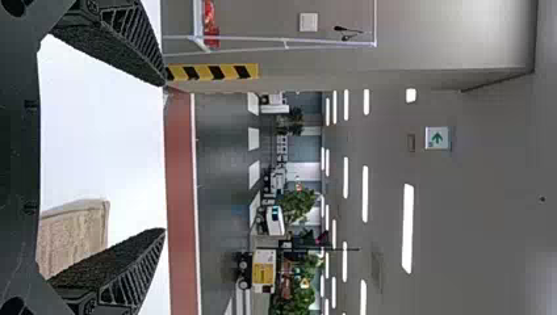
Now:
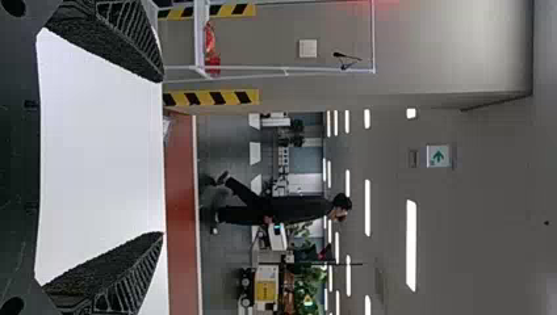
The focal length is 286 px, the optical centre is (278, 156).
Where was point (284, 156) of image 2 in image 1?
[282, 145]
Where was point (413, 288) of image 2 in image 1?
[408, 270]
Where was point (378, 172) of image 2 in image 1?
[377, 157]
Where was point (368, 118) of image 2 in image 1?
[367, 104]
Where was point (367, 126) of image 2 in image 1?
[366, 112]
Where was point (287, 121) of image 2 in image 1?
[285, 108]
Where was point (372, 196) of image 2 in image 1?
[370, 181]
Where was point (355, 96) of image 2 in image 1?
[355, 72]
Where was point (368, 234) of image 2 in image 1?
[365, 220]
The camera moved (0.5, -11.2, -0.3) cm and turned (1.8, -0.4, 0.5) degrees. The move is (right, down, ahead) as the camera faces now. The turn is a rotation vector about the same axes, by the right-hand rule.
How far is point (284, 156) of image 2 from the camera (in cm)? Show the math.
In image 1: (282, 145)
Lens distortion: small
Corrected for the turn = (282, 145) rotated by (-1.8, 0.4, -0.5) degrees = (284, 154)
Disparity in y = 154 - 156 = -2 px, too small to triangulate
Depth ~ 858.3 cm
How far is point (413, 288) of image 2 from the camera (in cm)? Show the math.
In image 1: (408, 270)
Lens distortion: small
Corrected for the turn = (408, 270) rotated by (-1.8, 0.4, -0.5) degrees = (413, 280)
Disparity in y = 280 - 288 = -8 px, too small to triangulate
Depth ~ 388.3 cm
